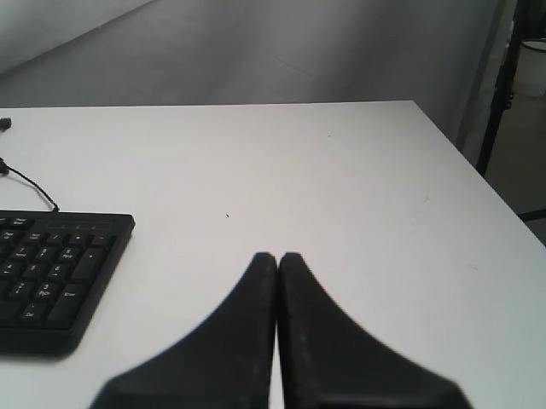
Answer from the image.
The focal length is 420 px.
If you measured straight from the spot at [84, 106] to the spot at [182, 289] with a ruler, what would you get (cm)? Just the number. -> 65.8
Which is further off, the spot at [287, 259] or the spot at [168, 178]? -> spot at [168, 178]
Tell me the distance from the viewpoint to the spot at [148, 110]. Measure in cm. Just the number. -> 64.9
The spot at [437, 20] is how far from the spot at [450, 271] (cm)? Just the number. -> 64.9
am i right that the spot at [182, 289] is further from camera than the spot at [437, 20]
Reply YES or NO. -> NO
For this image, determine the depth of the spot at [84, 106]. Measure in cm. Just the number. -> 86.9
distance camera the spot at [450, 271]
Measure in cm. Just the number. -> 37.0
